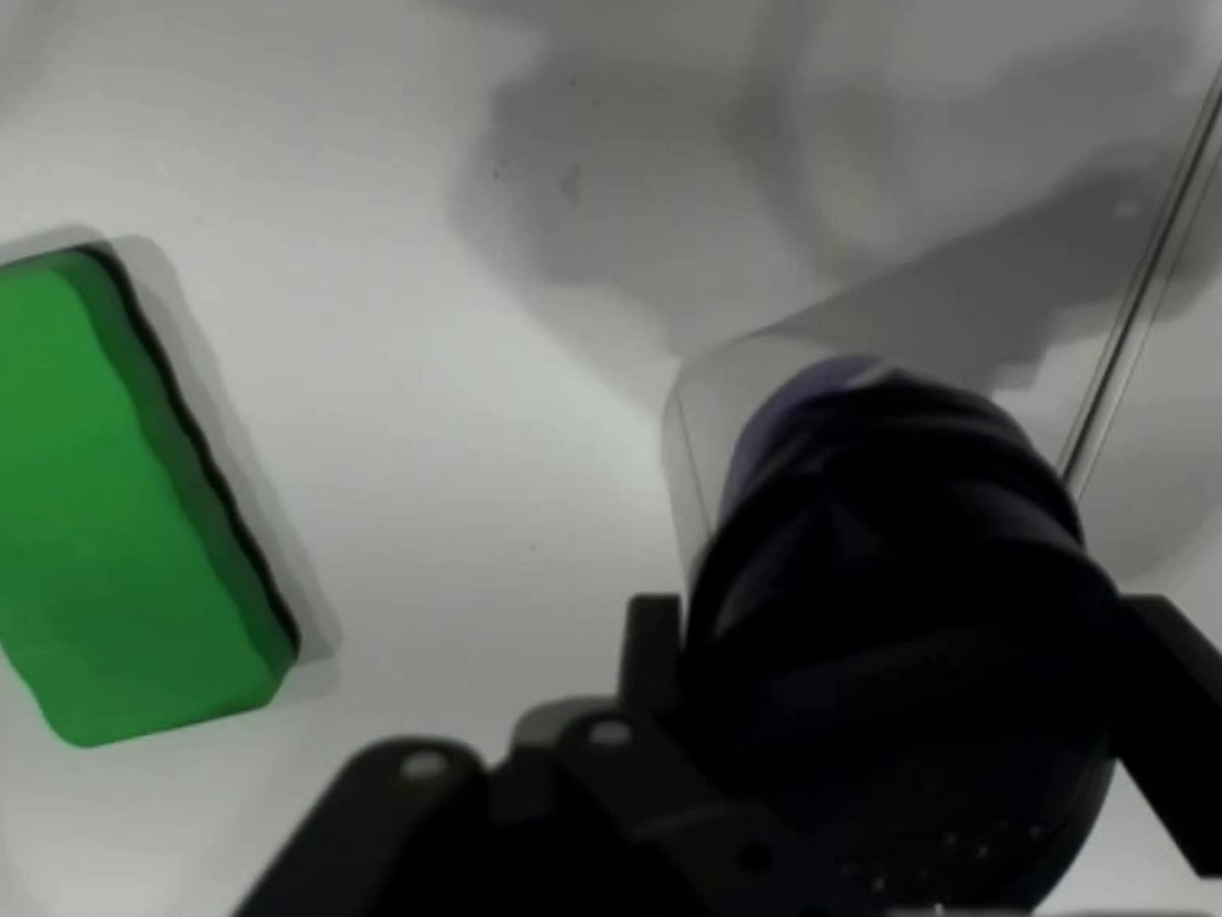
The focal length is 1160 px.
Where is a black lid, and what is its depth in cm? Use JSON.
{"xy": [924, 764], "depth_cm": 15.3}
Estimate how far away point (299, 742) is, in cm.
28.9
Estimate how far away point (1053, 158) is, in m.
0.228
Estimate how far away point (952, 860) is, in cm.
15.9
